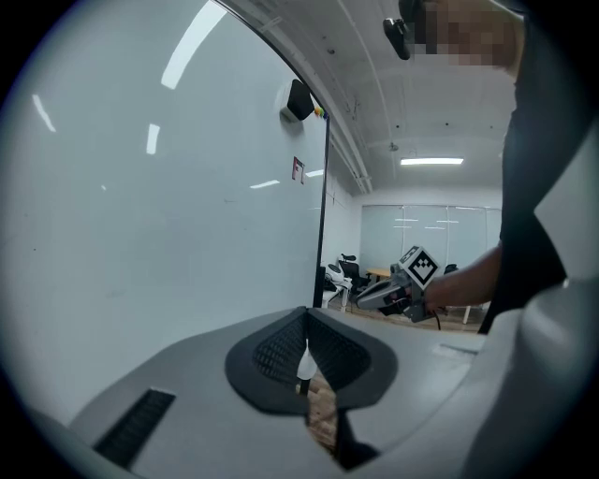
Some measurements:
Question: Which has the larger distance to the camera, the spot at pixel (413, 224) or the spot at pixel (326, 305)? Reply in plain English.
Answer: The spot at pixel (413, 224).

Question: Which has the larger distance to the camera, the spot at pixel (430, 216) or the spot at pixel (256, 166)? Reply in plain English.
Answer: The spot at pixel (430, 216).

Question: Which has the larger distance to the camera, the spot at pixel (349, 151) or the spot at pixel (418, 177)? Reply in plain English.
Answer: The spot at pixel (418, 177).

Question: How far does the spot at pixel (362, 184) lie from the point of view of this shot in cm? Reply in plain English.
Answer: Roughly 311 centimeters.

Question: The spot at pixel (326, 305) from the spot at pixel (418, 177), distance in cm? Reply in plain English.
Answer: I'd say 379 centimeters.

Question: Could you work out the distance between the spot at pixel (430, 216) and the spot at pixel (256, 166) in cm? Reply in plain English.
Answer: It's about 399 centimeters.

